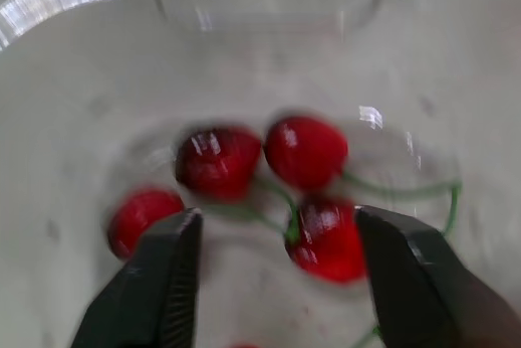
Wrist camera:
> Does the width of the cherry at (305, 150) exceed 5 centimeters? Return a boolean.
false
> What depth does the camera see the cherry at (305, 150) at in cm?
14.1 centimeters
